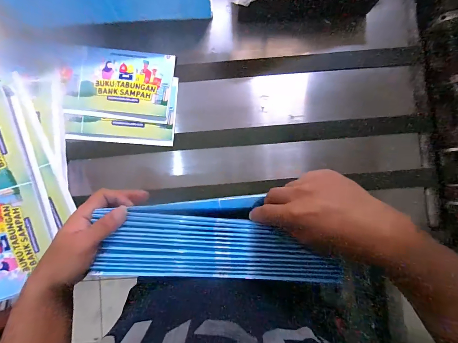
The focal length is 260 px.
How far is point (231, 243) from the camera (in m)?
0.319
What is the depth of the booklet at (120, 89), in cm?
43.0
